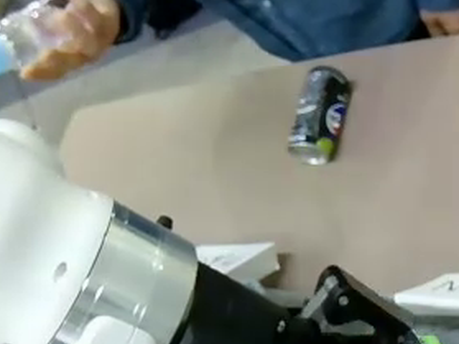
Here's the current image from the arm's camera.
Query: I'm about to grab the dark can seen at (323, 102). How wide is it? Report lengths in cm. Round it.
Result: Approx. 6cm
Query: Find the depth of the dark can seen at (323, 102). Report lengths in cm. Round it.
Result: Approx. 71cm
